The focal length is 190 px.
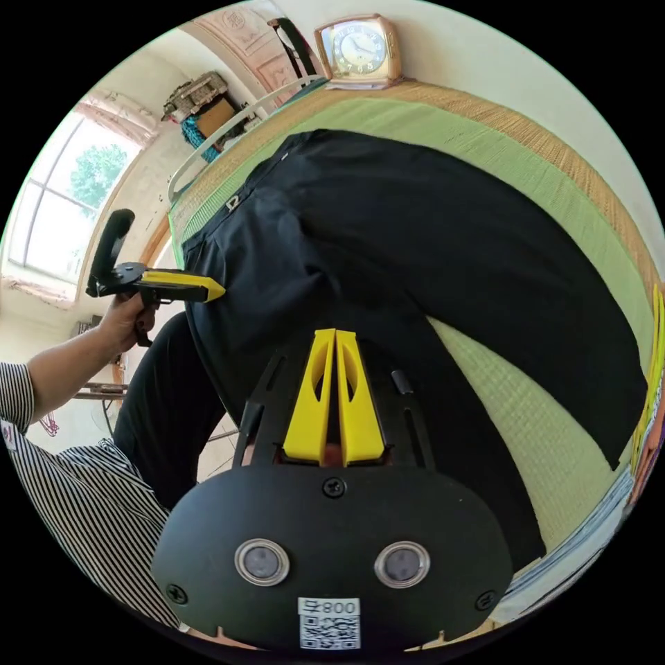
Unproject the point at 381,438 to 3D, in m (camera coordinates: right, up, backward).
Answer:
(0.016, -0.035, -0.063)

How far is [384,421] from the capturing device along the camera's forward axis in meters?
0.07

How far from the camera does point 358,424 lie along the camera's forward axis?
68mm

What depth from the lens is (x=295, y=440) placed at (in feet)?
0.20

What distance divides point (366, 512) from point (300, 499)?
1.8 centimetres

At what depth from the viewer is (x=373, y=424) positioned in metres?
0.07

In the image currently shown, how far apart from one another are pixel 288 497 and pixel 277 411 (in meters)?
0.03

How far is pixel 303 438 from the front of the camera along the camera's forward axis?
62mm

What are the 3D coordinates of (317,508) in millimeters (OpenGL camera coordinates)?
(-5, -44, -40)

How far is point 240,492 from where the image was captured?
0.133ft

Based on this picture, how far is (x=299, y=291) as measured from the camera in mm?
152

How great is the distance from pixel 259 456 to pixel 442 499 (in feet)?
0.19

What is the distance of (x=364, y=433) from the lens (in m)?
0.07

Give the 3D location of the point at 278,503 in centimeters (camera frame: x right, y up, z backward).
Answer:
(-1.5, -4.4, -4.0)

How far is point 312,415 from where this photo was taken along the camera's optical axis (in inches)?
2.75

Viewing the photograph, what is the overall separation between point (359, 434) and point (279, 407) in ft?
0.11

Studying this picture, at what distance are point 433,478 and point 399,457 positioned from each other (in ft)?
0.05

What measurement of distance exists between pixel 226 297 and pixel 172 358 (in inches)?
6.81
